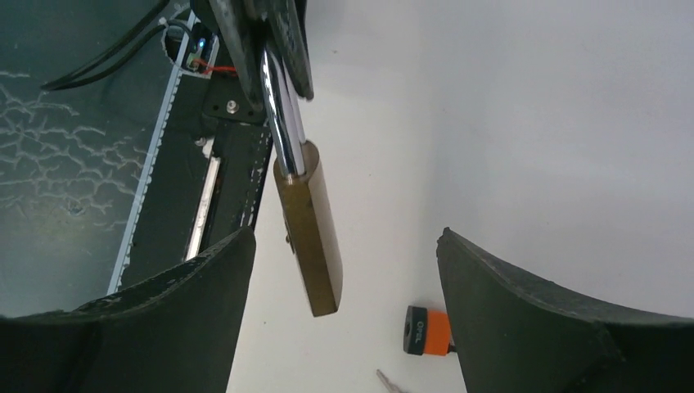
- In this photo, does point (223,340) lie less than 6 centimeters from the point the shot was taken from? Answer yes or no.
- no
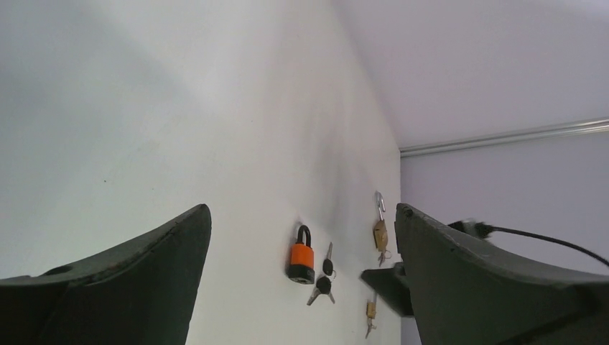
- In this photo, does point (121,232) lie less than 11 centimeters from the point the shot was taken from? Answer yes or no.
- no
